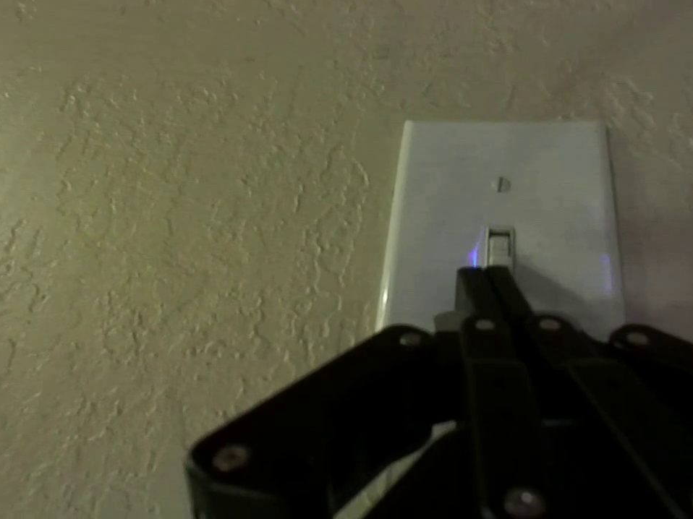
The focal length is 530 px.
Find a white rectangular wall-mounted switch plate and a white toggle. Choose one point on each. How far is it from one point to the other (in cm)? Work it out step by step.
White rectangular wall-mounted switch plate: pixel (506, 207), depth: about 19.9 cm
White toggle: pixel (500, 249), depth: about 18.7 cm
Offset across the image: about 1.7 cm
Depth offset = 19.9 - 18.7 = 1.2 cm
Straight-line distance = sqrt(offset across the image^2 + depth offset^2) = sqrt(1.7^2 + 1.2^2) = 2.1 cm
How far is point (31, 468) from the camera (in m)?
0.176
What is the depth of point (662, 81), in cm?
22.0
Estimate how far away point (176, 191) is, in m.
0.224
